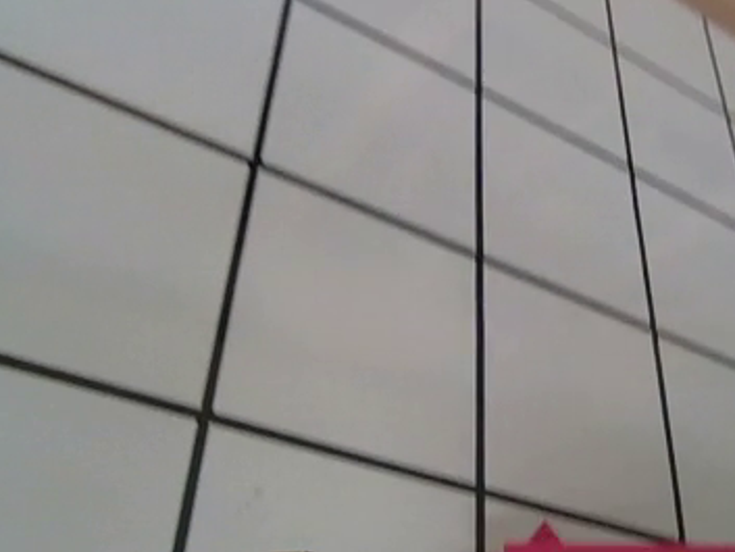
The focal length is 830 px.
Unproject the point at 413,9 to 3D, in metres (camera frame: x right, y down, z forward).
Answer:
(0.023, -0.128, 0.399)

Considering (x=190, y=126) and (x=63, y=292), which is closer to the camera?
(x=63, y=292)

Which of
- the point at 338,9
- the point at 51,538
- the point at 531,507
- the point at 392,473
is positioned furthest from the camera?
the point at 338,9

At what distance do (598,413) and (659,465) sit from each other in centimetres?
3.5

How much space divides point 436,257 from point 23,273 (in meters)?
0.152

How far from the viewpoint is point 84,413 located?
8.98 inches

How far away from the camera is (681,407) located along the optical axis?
35.9 centimetres

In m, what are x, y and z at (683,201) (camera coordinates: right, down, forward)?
(0.175, -0.041, 0.445)

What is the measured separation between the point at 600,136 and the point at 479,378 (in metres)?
0.187

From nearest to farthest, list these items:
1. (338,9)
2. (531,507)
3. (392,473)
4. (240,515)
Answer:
(240,515) < (392,473) < (531,507) < (338,9)

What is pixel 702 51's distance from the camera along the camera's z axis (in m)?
0.555

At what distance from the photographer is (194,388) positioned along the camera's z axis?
0.248 meters

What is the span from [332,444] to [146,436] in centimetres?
5.8

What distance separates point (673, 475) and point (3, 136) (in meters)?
0.280

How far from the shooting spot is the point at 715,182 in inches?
18.66

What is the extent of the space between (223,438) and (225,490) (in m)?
0.016

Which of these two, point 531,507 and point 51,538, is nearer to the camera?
point 51,538

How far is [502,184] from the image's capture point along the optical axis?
1.211ft

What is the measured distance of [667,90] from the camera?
49.8 cm

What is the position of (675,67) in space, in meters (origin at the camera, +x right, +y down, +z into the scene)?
(0.198, -0.134, 0.519)

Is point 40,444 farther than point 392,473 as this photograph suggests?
No

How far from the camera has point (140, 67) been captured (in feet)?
0.974

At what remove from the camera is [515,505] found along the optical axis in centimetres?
28.6
